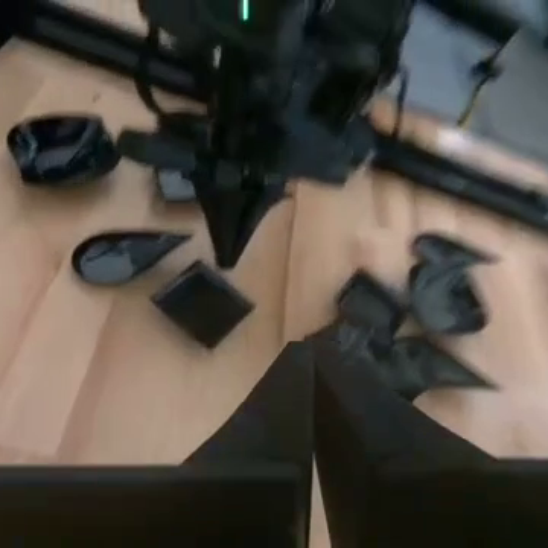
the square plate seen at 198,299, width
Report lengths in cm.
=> 6.3 cm
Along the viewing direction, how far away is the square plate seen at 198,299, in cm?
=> 40.0 cm
